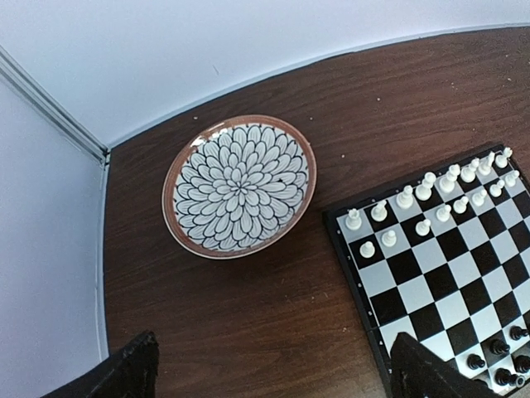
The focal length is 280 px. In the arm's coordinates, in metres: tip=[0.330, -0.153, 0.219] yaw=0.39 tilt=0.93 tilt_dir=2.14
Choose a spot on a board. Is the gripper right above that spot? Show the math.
Board: pixel (451, 286)
Where the gripper would land: (320, 344)
Offset right in the image ≈ 0.146 m
Offset up in the image ≈ 0.044 m
Image right, in the arm's axes = (cos(yaw), sin(yaw)) = (cos(0.39), sin(0.39)) = (0.925, 0.380)
Image up, in the arm's axes = (-sin(yaw), cos(yaw)) = (-0.380, 0.925)
Move = offset right × image right + offset up × image up = 0.146 × (0.925, 0.380) + 0.044 × (-0.380, 0.925) = (0.118, 0.096) m
Target = tip + move = (0.330, -0.153) + (0.118, 0.096) = (0.448, -0.057) m
Length of the move = √(0.118² + 0.096²) = 0.152 m
Lined up (within 0.02 m)? 0.152 ≥ 0.02, so no
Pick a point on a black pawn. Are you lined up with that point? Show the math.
Black pawn: pixel (475, 362)
Where the gripper would land: (320, 344)
Offset right in the image ≈ 0.165 m
Offset up in the image ≈ -0.042 m
Image right, in the arm's axes = (cos(yaw), sin(yaw)) = (cos(0.39), sin(0.39)) = (0.925, 0.380)
Image up, in the arm's axes = (-sin(yaw), cos(yaw)) = (-0.380, 0.925)
Move = offset right × image right + offset up × image up = 0.165 × (0.925, 0.380) + (-0.042) × (-0.380, 0.925) = (0.169, 0.024) m
Target = tip + move = (0.330, -0.153) + (0.169, 0.024) = (0.499, -0.129) m
Length of the move = √(0.169² + 0.024²) = 0.171 m
Lined up (within 0.02 m)? 0.171 ≥ 0.02, so no
